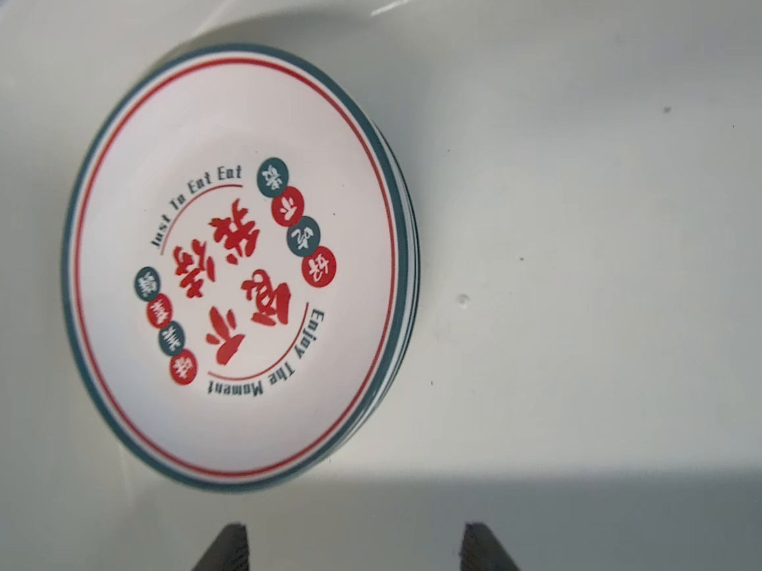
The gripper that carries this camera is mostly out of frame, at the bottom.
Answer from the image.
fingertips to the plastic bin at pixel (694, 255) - 0.170 meters.
